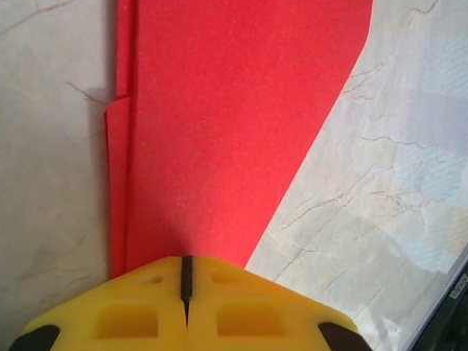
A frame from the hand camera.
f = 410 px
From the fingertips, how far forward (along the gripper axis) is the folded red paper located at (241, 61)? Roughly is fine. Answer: 2 centimeters.
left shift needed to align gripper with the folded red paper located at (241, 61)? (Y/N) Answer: N.
